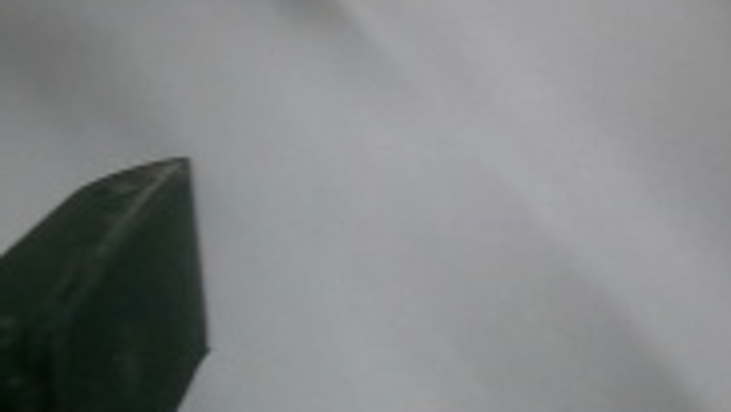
- the spot at pixel (x=555, y=377) camera depth (cm): 15
- the spot at pixel (x=636, y=167) camera depth (cm): 17
- the spot at pixel (x=474, y=369) camera depth (cm): 16
